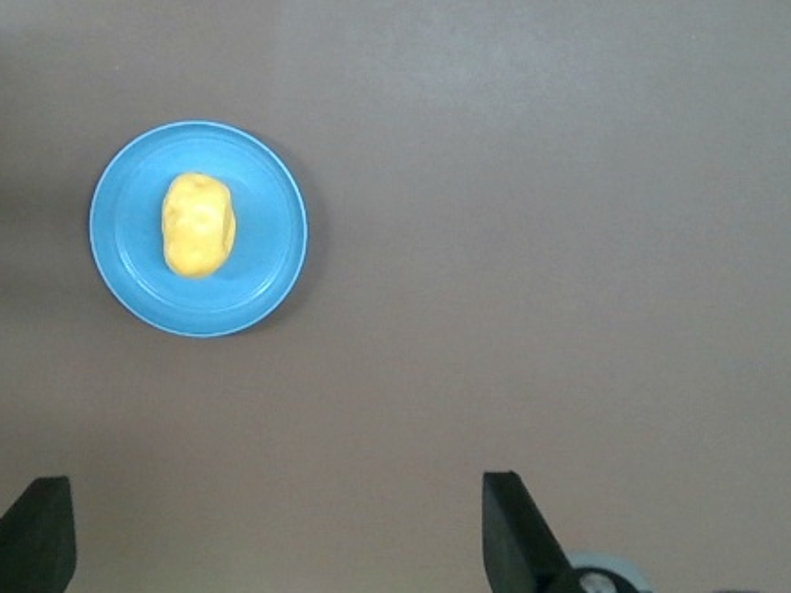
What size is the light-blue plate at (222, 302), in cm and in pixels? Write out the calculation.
Physical span ≈ 19.7 cm
Edges: (90, 229), (306, 229)
Span in the image = 306 - 90 = 216 px
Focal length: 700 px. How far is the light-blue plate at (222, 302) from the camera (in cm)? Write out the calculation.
Depth = focal length · physical span / span in the image = 700 · 19.7 / 216 = 63.8 cm
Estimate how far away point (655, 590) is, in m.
0.696
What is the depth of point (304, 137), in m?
0.635
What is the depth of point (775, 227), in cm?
63.4
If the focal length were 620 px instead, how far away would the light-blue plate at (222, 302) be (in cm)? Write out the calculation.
Depth = focal length · physical span / span in the image = 620 · 19.7 / 216 = 56.5 cm
